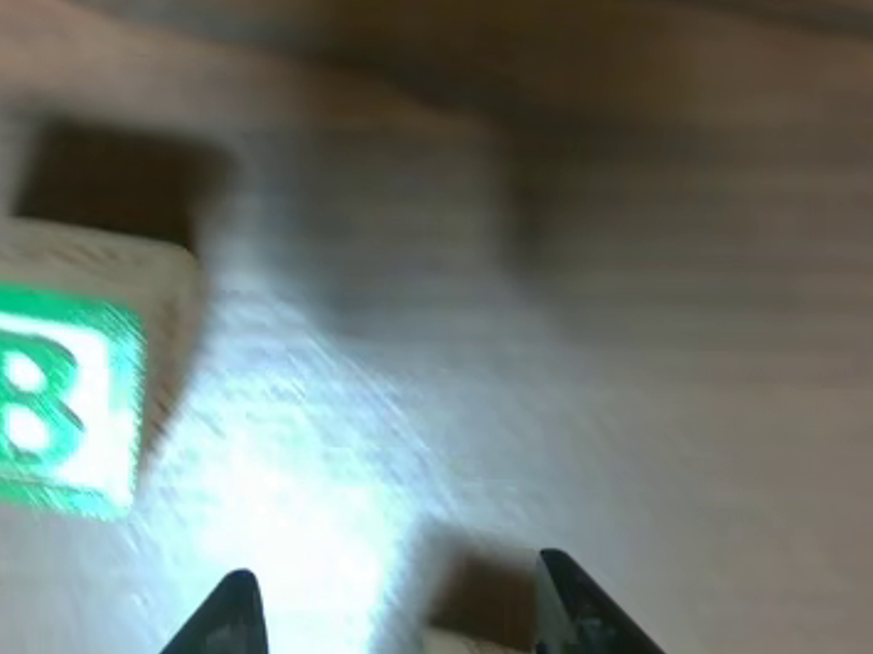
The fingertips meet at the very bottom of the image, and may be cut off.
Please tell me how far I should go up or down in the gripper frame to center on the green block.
1.4 inches up.

